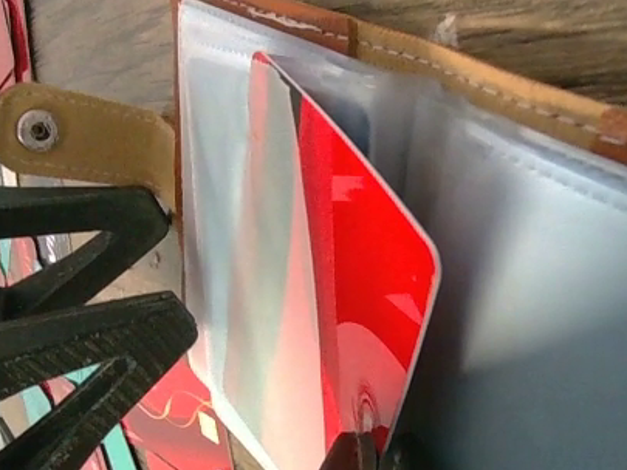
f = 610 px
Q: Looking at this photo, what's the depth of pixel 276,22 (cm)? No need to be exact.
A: Around 10 cm.
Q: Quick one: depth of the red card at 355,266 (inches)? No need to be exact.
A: Around 3 in.
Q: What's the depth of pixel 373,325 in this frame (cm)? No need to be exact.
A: Around 8 cm.
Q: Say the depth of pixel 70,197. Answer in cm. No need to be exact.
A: Around 16 cm.
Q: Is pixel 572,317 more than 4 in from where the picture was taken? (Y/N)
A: N.
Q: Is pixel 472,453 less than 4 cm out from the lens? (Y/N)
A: N.
